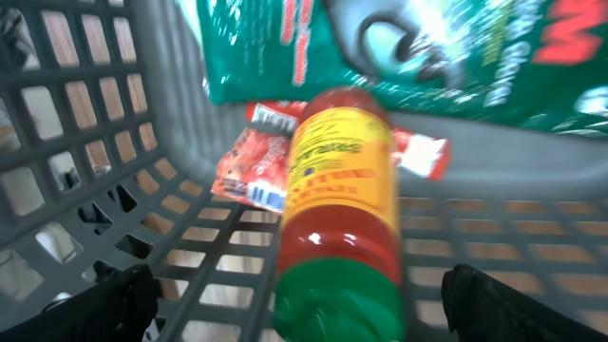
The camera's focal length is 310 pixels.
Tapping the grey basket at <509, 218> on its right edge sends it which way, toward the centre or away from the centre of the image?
toward the centre
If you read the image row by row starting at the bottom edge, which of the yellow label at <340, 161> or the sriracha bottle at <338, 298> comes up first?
the sriracha bottle
